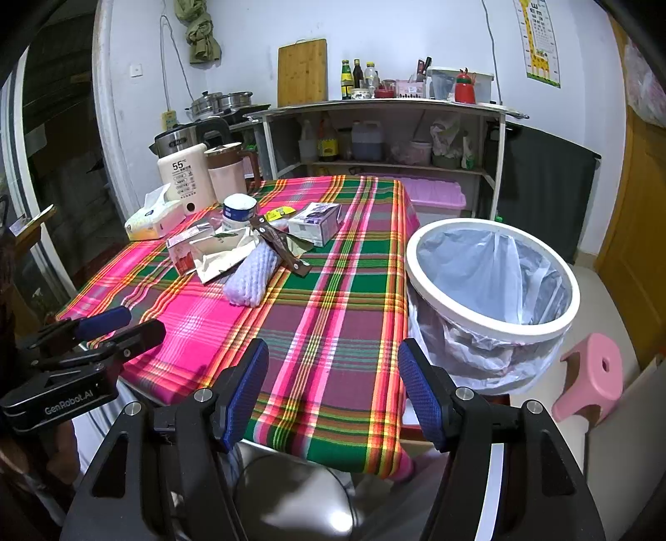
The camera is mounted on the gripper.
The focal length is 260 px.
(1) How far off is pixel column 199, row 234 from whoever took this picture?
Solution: 30.9 cm
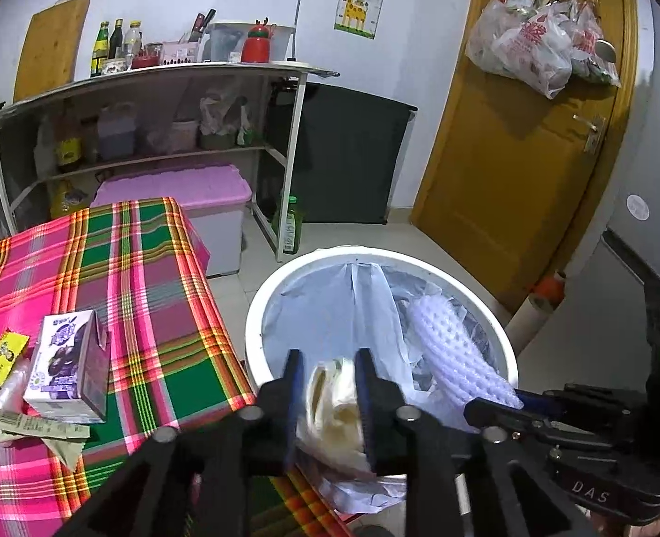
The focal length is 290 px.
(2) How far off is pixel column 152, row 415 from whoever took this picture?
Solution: 13.6 cm
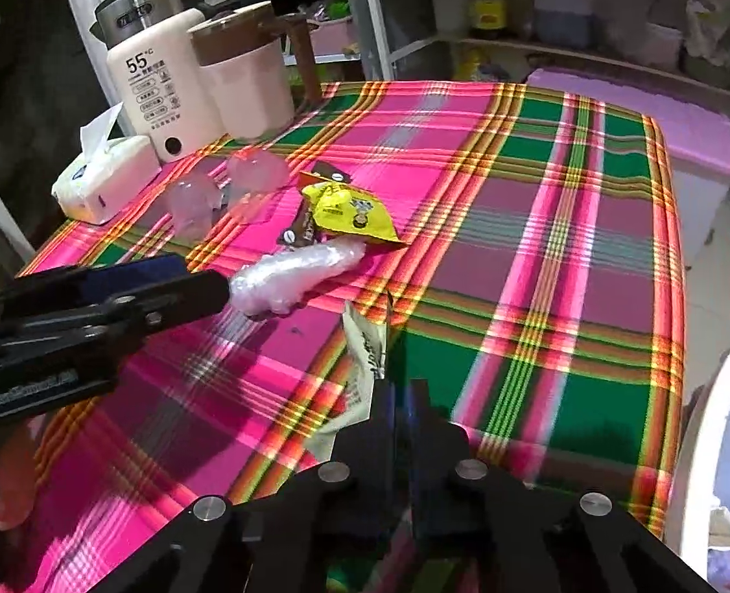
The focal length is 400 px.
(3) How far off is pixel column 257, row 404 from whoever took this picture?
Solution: 16.8 cm
